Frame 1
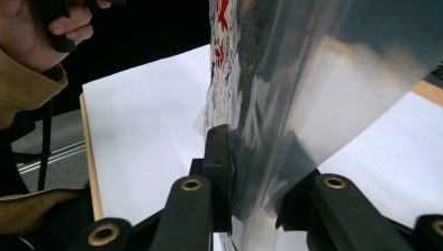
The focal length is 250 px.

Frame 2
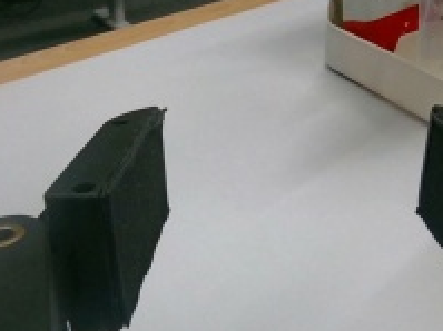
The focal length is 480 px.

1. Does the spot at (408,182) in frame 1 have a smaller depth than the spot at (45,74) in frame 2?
Yep
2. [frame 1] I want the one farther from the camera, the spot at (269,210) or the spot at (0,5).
The spot at (0,5)
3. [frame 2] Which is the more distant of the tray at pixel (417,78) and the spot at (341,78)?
The spot at (341,78)
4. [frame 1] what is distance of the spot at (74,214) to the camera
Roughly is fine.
Approximately 396 mm
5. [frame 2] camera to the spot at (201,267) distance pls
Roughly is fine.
Approximately 293 mm
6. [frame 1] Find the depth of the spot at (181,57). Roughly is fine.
Approximately 561 mm
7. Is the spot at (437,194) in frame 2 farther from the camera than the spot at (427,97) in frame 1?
Nope
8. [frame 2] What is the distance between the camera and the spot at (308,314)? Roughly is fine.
Approximately 270 mm
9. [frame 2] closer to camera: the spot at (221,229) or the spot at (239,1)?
The spot at (221,229)
